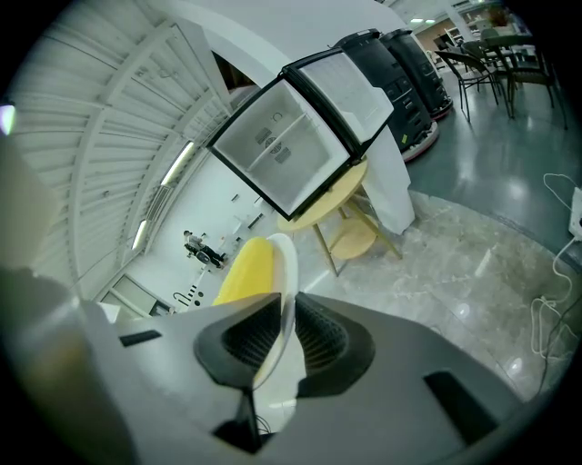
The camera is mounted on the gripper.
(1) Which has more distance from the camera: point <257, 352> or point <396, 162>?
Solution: Point <396, 162> is further away.
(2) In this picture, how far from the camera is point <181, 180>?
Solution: Approximately 333.5 centimeters.
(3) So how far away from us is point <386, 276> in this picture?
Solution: Roughly 79.9 centimeters from the viewpoint.
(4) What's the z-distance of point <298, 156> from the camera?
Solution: The camera is 69.2 centimeters from point <298, 156>.
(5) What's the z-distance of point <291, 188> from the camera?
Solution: It's roughly 75.9 centimeters from the lens.
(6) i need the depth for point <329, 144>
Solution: Point <329, 144> sits about 57.2 centimeters away.
